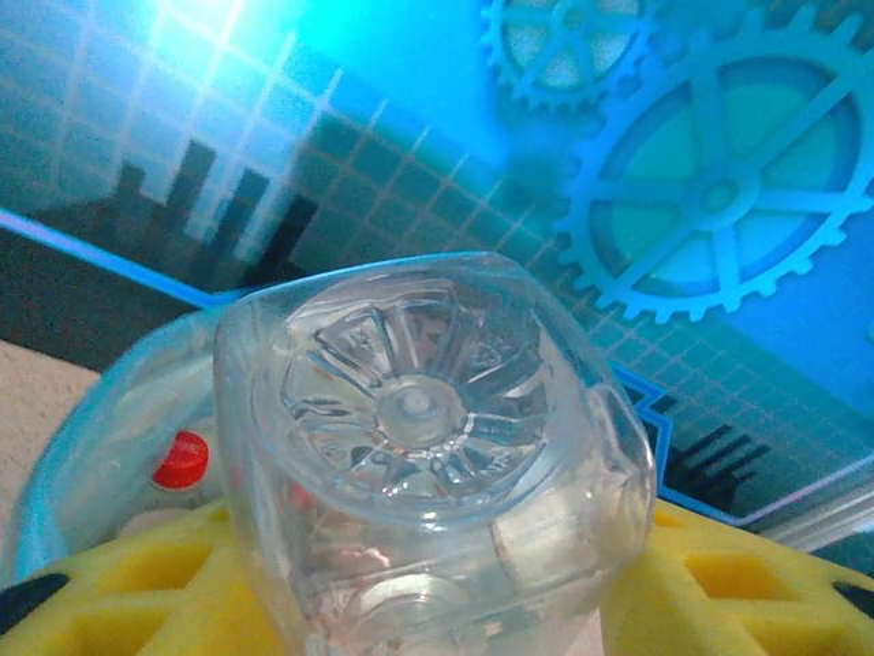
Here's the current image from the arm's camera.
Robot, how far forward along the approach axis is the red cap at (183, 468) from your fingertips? 0.152 metres from the fingertips.
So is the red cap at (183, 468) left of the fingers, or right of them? The red cap at (183, 468)? left.
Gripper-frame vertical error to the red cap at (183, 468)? Move the gripper 0.127 metres down.
